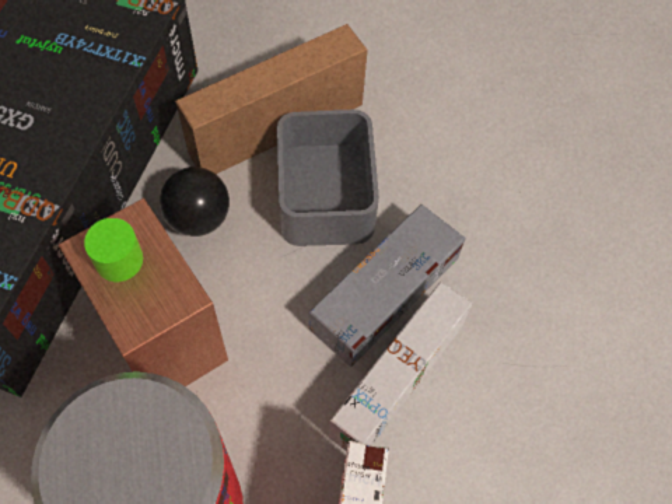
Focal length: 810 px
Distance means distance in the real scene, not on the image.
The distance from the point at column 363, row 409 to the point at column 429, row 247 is 9.9 centimeters.
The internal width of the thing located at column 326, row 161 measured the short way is 4.9 centimeters.
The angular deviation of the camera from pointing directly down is 27 degrees.
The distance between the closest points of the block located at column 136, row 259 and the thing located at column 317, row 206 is 6.5 centimeters.
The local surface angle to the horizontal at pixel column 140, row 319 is 0 degrees.
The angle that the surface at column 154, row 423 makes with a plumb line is 90 degrees.
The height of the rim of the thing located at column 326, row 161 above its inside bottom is 3.1 centimeters.
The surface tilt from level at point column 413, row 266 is 0 degrees.
